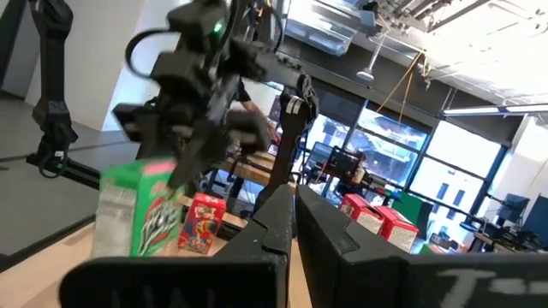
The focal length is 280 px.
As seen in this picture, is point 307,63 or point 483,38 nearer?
point 483,38

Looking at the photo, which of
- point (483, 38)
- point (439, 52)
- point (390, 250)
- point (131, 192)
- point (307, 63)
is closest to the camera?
point (390, 250)

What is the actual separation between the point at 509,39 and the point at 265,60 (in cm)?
419.6

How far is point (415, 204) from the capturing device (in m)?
4.293

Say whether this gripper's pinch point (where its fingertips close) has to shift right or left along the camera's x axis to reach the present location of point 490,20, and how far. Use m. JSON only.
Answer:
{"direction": "right", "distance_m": 2.457}

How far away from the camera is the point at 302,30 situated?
13.988ft

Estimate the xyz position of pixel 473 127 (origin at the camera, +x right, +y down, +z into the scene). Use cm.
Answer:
(341.4, -42.2, 471.7)

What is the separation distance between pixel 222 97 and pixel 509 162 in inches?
220.03

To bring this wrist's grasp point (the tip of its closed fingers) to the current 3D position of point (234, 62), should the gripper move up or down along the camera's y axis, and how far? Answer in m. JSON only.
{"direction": "up", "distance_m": 0.144}

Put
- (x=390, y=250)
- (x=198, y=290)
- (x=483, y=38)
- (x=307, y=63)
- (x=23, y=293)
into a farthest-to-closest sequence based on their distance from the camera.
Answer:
(x=307, y=63) > (x=483, y=38) > (x=23, y=293) > (x=390, y=250) > (x=198, y=290)

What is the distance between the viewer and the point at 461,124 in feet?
15.502

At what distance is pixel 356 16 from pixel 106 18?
10.546ft

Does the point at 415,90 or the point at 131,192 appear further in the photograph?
the point at 415,90

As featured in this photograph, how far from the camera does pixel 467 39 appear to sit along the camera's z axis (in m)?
3.544

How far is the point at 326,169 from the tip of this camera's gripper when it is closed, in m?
4.170

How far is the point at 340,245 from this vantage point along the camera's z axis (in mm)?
63

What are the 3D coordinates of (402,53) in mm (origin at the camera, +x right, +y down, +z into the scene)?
(2112, -1604, 4516)

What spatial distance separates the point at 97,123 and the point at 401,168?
188.61 inches

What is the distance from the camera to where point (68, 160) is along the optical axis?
80.7 cm

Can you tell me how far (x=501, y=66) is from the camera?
3.754 m

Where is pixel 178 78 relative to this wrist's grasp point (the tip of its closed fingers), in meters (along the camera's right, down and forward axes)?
(-0.105, -0.095, 0.179)

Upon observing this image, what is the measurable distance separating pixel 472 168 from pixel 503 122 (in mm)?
919

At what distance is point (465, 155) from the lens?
472.8 cm

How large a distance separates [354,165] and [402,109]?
1.520 m

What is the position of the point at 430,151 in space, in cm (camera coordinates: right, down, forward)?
(271.5, -1.8, 477.7)

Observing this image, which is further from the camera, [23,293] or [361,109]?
[361,109]

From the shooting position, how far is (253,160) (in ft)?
6.438
